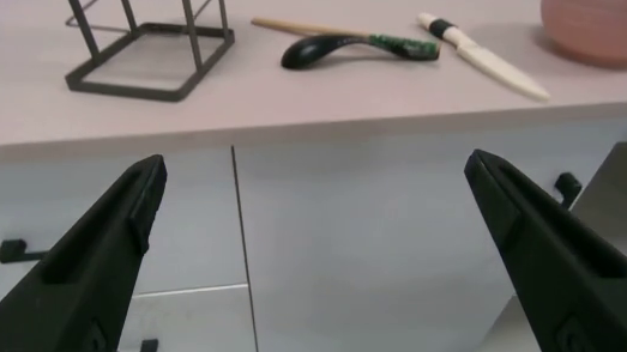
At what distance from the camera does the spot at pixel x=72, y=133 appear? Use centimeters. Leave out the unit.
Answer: 29.3
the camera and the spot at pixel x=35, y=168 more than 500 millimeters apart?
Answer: no
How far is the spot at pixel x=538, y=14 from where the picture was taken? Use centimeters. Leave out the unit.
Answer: 54.6
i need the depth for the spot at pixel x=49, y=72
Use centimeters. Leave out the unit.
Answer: 37.4
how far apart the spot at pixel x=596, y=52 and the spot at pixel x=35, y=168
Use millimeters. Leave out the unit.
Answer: 527
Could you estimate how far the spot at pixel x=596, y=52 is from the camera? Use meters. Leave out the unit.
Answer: 0.405
